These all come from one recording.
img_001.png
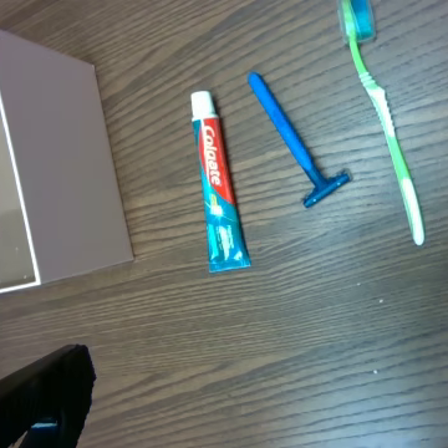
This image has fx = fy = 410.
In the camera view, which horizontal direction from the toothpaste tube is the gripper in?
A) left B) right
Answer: B
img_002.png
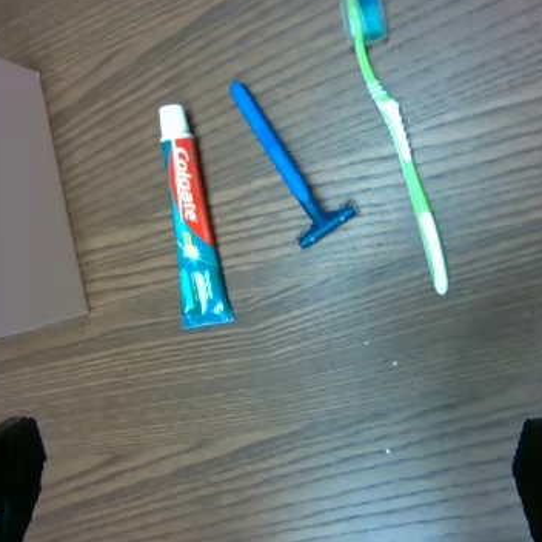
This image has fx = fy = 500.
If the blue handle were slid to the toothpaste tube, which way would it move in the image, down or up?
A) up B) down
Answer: B
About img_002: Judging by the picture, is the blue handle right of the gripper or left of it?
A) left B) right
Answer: A
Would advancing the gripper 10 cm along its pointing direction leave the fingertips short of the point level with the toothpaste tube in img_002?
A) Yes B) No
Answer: A
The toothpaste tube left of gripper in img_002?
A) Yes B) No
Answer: A
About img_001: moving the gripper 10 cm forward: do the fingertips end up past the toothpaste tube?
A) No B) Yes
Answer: A
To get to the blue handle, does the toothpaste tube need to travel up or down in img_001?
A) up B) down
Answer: A
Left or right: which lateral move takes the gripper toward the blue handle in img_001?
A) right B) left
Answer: B
